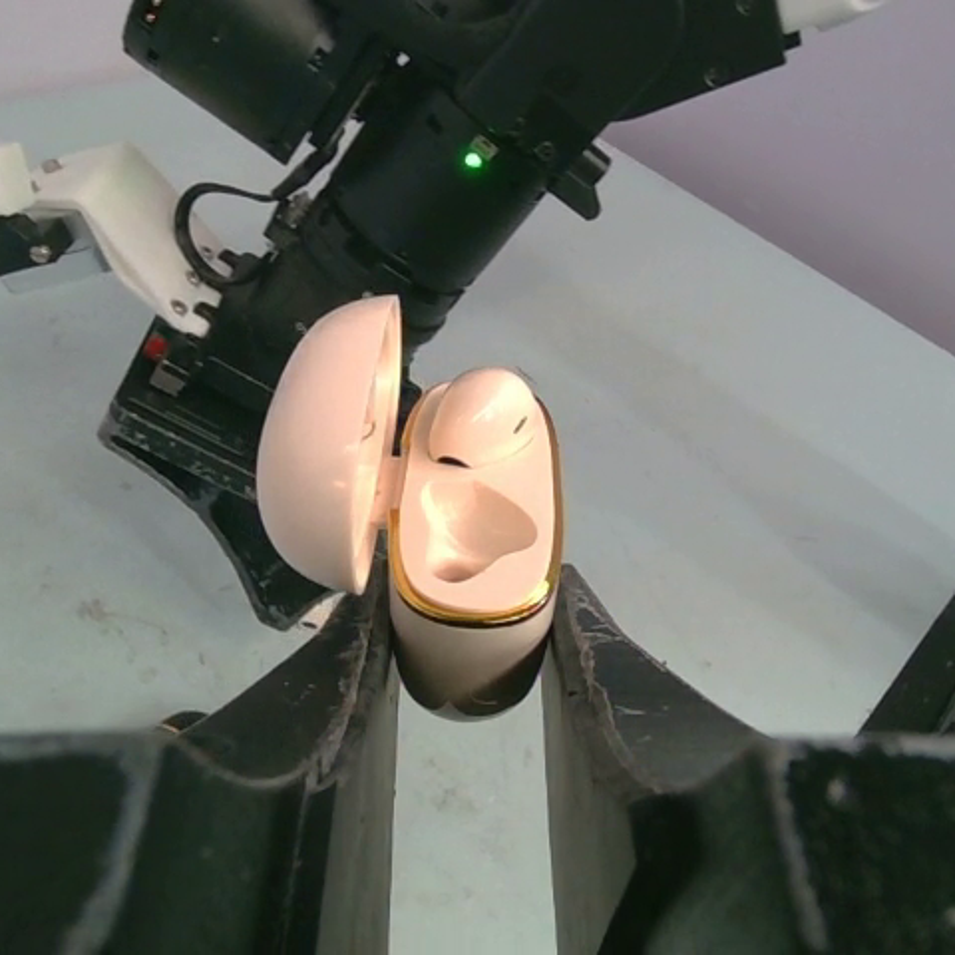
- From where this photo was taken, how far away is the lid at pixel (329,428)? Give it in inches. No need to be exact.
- 4 inches.
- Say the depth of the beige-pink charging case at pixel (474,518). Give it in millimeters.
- 116 millimeters.
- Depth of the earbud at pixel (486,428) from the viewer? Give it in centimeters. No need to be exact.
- 12 centimeters.
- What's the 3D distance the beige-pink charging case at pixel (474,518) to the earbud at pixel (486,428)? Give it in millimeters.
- 14 millimeters.
